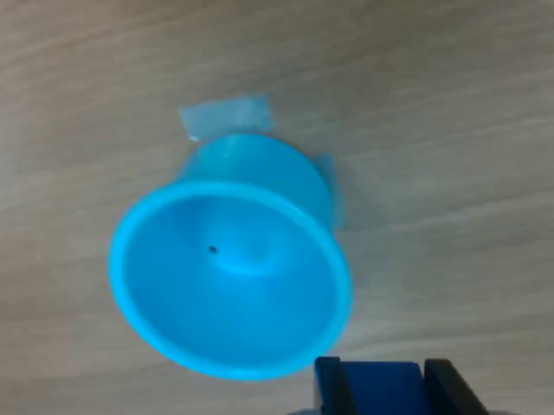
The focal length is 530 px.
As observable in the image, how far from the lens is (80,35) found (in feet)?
0.816

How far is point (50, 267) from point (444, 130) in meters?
0.236

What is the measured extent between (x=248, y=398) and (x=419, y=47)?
0.801ft

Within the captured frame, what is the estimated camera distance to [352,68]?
242 millimetres

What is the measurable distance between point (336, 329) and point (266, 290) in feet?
0.228

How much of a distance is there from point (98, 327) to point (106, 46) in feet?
0.585

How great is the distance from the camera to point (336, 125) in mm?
256

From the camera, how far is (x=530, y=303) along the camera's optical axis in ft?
0.957

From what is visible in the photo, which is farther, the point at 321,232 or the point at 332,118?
the point at 332,118

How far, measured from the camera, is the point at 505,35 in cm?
22.8

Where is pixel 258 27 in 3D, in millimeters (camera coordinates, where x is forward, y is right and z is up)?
(238, -8, 81)

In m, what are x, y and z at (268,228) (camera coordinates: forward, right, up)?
(0.281, -0.004, -0.010)

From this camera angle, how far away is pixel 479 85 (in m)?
0.239

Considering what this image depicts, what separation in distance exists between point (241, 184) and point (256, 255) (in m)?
0.101

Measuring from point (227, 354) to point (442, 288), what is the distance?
127 mm

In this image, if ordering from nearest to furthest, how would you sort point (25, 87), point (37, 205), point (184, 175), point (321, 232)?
1. point (321, 232)
2. point (184, 175)
3. point (25, 87)
4. point (37, 205)

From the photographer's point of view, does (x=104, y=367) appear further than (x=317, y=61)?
Yes

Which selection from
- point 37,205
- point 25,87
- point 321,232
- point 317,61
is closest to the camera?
point 321,232

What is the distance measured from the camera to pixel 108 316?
0.333 meters

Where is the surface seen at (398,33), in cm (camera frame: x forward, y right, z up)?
(23.2, 5.3, 7.7)

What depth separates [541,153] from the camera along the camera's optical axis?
0.251 m

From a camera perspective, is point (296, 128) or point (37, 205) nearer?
point (296, 128)

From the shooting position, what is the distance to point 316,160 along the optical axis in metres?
0.266
